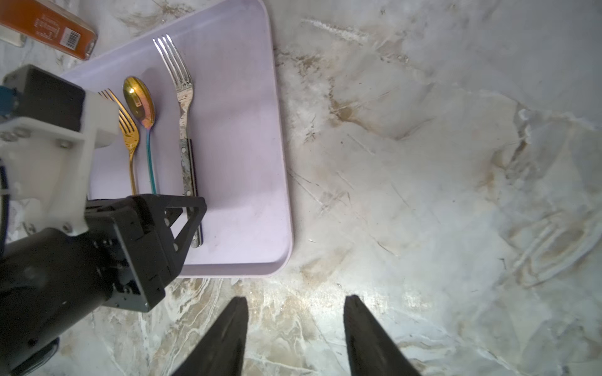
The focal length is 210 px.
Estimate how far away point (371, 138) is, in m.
0.19
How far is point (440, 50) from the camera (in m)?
0.17
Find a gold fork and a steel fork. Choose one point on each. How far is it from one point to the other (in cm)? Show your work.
Gold fork: pixel (128, 127), depth: about 26.6 cm
Steel fork: pixel (168, 51), depth: about 25.4 cm
Difference in the image plane: about 10.0 cm
Depth difference = 26.6 - 25.4 = 1.2 cm
Total distance = sqrt(difference in the image plane^2 + depth difference^2) = sqrt(10.0^2 + 1.2^2) = 10.1 cm
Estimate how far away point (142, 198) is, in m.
0.14
